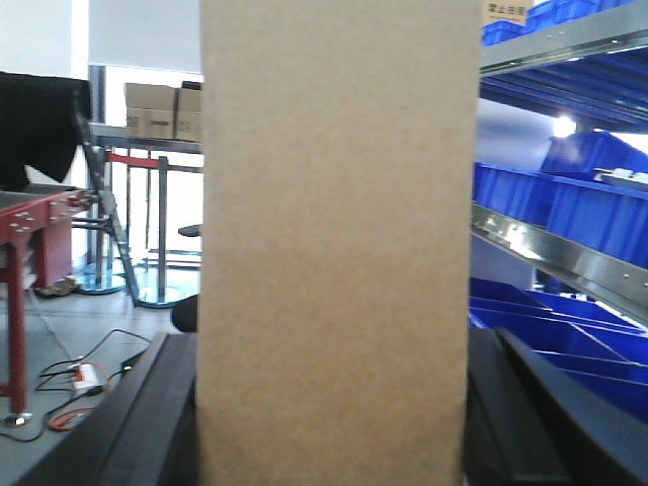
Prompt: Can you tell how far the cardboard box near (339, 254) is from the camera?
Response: 8.5 cm

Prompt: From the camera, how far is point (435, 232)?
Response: 8.6 cm

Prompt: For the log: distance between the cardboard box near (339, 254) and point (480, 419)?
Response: 3.5 cm

